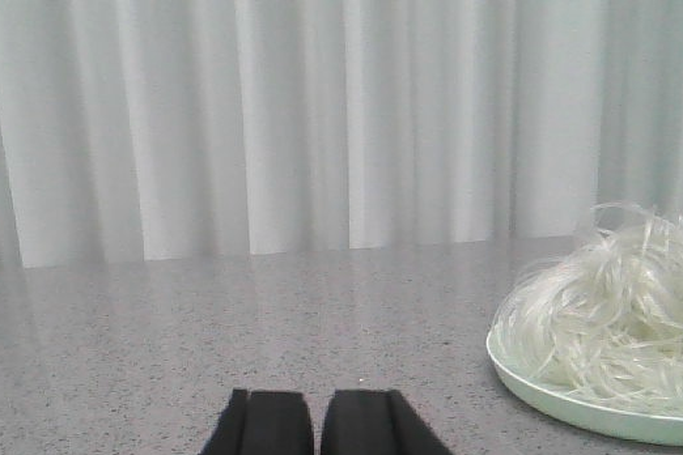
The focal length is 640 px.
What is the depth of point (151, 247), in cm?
80.6
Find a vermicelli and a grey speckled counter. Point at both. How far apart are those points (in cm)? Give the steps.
Vermicelli: at (632, 314), depth ~ 35.3 cm
Grey speckled counter: at (161, 366), depth ~ 46.8 cm
Offset in the image plane ~ 29.0 cm
Depth offset = 46.8 - 35.3 = 11.5 cm
Straight-line distance = sqrt(offset in the image plane**2 + depth offset**2) = sqrt(29.0**2 + 11.5**2) = 31.2 cm
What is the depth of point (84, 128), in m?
0.78
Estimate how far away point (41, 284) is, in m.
0.73
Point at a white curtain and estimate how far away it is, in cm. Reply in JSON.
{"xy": [227, 118], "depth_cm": 77.1}
